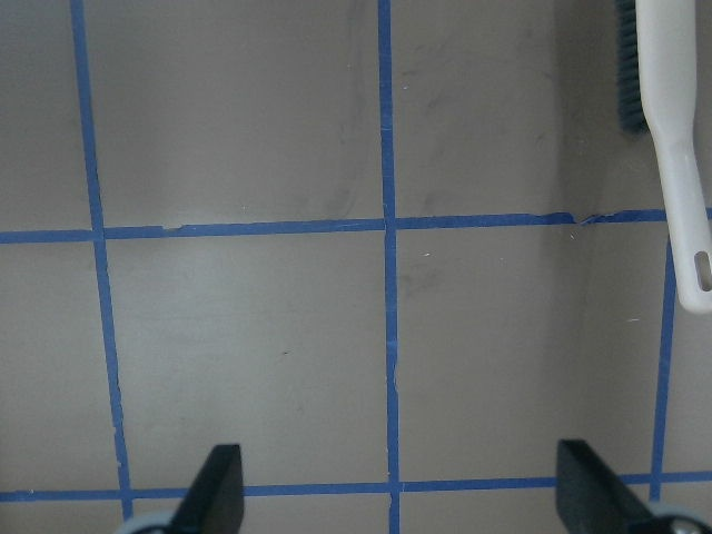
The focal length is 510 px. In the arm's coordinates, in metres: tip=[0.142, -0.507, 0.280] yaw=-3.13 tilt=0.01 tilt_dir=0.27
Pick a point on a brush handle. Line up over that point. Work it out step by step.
Brush handle: at (665, 21)
Going straight down, the gripper lands at: (377, 303)
Gap right in the image ~ 0.200 m
Gap up in the image ~ 0.206 m
Image right, in the arm's axes = (cos(yaw), sin(yaw)) = (cos(-3.13), sin(-3.13)) = (-1.000, -0.012)
Image up, in the arm's axes = (-sin(yaw), cos(yaw)) = (0.012, -1.000)
Move = gap right * image right + gap up * image up = 0.200 * (-1.000, -0.012) + 0.206 * (0.012, -1.000) = (-0.198, -0.208) m
Goal = tip + move = (0.142, -0.507) + (-0.198, -0.208) = (-0.056, -0.715) m
Length of the move = sqrt((-0.198)**2 + (-0.208)**2) = 0.287 m
Already lined up (within 0.02 m)? 0.287 >= 0.02, so no
